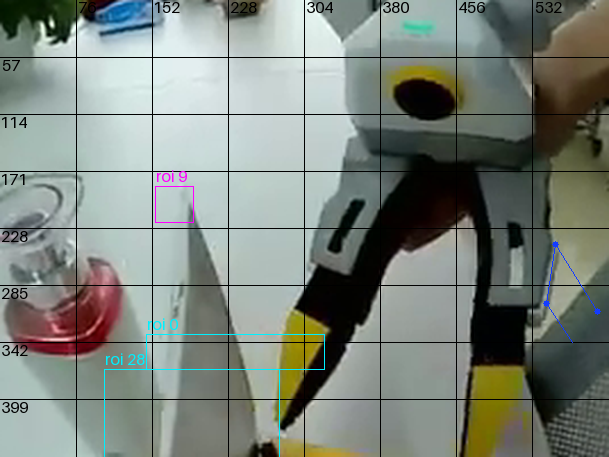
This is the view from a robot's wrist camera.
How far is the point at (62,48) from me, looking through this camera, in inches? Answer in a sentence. The depth is 34.6 inches.
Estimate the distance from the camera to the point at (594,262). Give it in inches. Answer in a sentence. It's roughly 60.7 inches from the lens.
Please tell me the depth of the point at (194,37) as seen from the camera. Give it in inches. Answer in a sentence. The depth is 33.6 inches.
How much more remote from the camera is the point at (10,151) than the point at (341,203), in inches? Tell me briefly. 11.7 inches behind.
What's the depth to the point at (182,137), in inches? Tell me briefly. 20.3 inches or so.
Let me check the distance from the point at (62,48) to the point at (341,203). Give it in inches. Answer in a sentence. They're about 36.4 inches apart.
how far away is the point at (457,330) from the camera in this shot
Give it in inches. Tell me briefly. 11.9 inches or so.
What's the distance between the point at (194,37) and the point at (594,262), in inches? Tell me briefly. About 60.6 inches.
